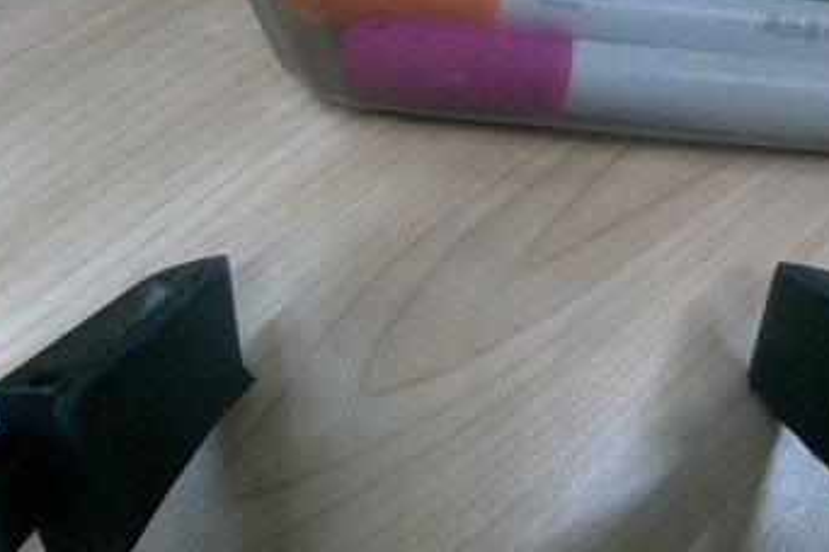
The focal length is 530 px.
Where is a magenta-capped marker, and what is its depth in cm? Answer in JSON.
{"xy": [454, 69], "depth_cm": 10.5}
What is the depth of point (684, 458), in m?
0.093
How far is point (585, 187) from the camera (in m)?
0.116
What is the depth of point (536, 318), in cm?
10.3
